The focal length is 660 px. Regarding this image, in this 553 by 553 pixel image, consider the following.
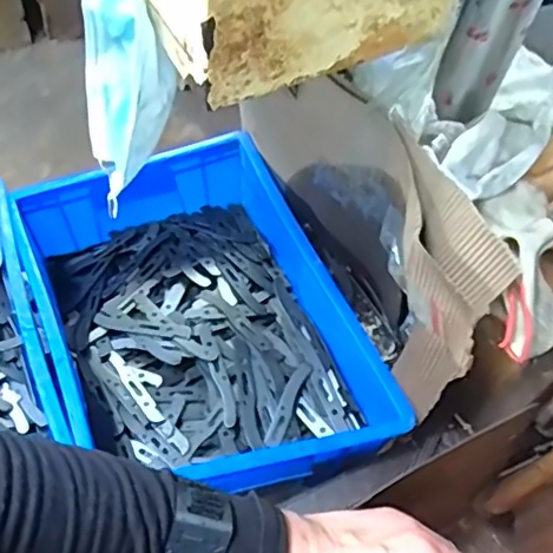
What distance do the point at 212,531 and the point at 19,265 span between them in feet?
1.438

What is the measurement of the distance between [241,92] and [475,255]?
20.9cm

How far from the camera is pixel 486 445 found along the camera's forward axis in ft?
1.698

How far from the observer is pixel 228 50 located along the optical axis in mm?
414

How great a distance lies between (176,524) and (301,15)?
0.315 metres

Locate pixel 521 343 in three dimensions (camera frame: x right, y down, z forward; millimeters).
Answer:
(179, 51, 511)

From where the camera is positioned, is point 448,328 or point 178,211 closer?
point 448,328

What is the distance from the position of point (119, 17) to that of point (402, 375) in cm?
39.3

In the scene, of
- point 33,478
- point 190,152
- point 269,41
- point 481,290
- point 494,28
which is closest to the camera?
point 33,478

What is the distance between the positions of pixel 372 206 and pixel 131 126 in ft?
0.860

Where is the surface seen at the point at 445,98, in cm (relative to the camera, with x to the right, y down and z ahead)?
(15.1, -16.2, 63.5)

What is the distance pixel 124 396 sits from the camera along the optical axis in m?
0.683

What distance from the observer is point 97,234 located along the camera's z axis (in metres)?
0.828

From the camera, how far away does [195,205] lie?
86.5cm

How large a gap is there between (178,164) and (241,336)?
0.755 feet

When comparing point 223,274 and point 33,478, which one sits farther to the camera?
point 223,274

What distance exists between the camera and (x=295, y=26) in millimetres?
428

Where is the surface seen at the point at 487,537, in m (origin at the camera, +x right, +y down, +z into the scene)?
(0.205, 0.257, 0.667)

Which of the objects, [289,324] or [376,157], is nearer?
[376,157]

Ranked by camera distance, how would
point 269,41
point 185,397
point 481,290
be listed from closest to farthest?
1. point 269,41
2. point 481,290
3. point 185,397

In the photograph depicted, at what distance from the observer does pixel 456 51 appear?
1.996 ft

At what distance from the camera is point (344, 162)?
642 millimetres

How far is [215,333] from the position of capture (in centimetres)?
72.3
